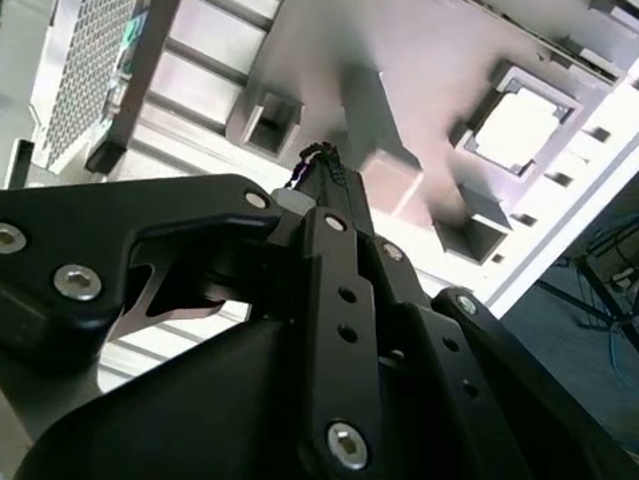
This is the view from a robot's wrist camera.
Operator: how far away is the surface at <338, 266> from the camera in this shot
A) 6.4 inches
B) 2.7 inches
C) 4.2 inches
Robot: C
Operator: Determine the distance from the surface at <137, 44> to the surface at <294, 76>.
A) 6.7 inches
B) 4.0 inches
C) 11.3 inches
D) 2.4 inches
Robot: B
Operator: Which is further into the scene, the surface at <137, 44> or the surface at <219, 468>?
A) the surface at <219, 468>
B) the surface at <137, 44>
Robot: B
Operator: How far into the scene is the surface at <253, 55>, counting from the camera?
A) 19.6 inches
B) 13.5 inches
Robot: B
